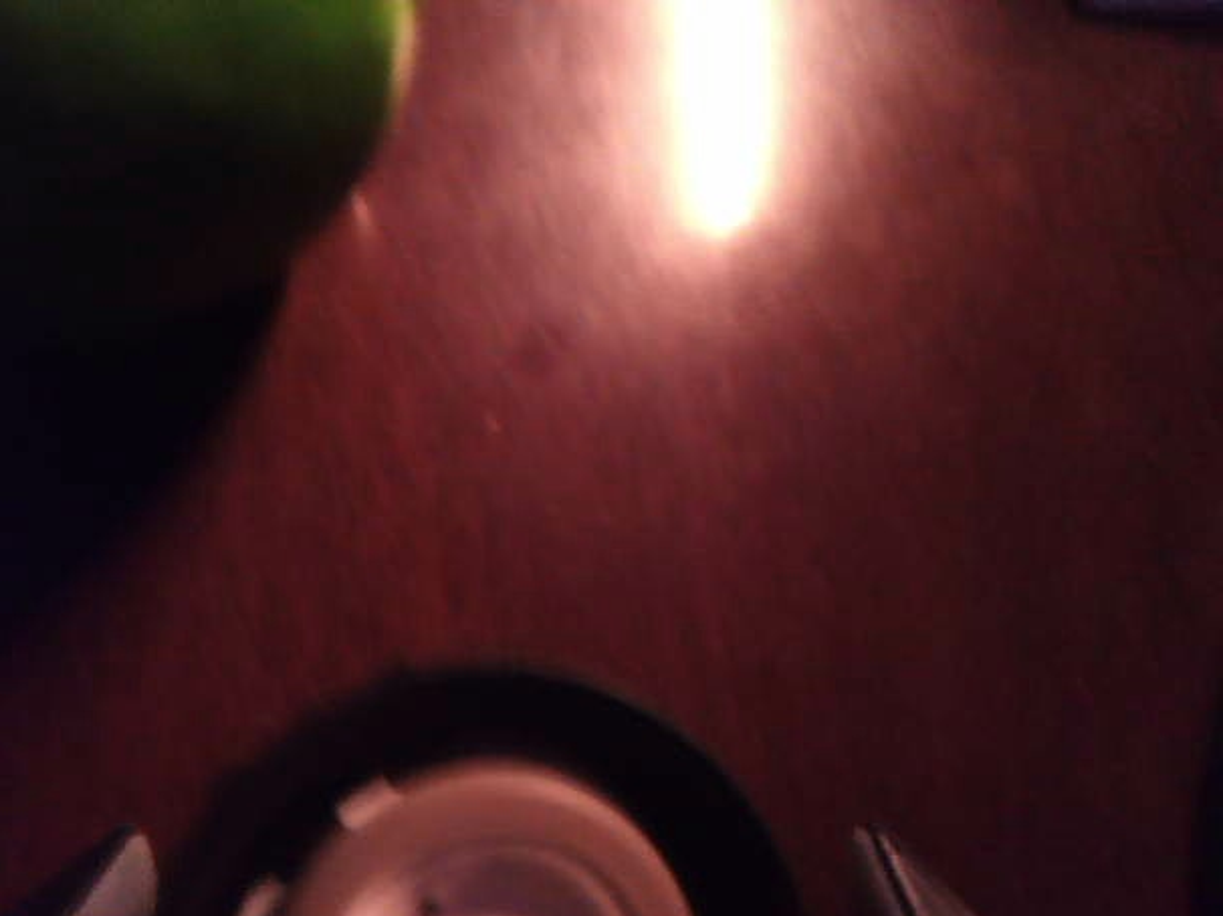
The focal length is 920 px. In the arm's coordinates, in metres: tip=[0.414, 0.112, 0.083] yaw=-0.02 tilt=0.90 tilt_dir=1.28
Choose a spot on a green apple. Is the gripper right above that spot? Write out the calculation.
Green apple: at (140, 156)
Where the gripper would land: (503, 838)
Offset right in the picture: about -0.040 m
Offset up in the picture: about 0.056 m
Picture right, in the arm's axes = (cos(yaw), sin(yaw)) = (cos(-0.02), sin(-0.02)) = (1.000, -0.020)
Picture up, in the arm's axes = (-sin(yaw), cos(yaw)) = (0.020, 1.000)
Move = offset right * picture right + offset up * picture up = -0.040 * (1.000, -0.020) + 0.056 * (0.020, 1.000) = (-0.039, 0.057) m
New position = tip + move = (0.414, 0.112) + (-0.039, 0.057) = (0.375, 0.169) m
Distance to move = sqrt((-0.039)^2 + 0.057^2) = 0.069 m
Lined up (within 0.02 m)? 0.069 >= 0.02, so no
